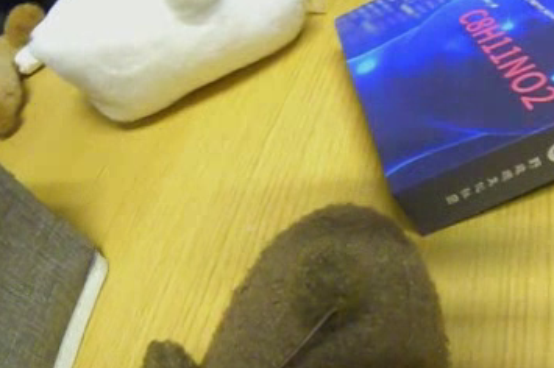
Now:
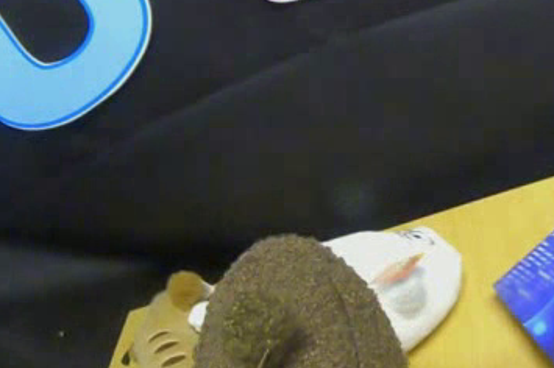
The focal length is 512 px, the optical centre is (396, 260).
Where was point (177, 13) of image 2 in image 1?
out of view
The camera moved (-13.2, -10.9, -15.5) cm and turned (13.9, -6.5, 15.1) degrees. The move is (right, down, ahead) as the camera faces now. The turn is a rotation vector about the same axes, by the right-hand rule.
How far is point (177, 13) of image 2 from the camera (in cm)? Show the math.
In image 1: out of view, so can't triangulate
Depth by eye: about 47.7 cm
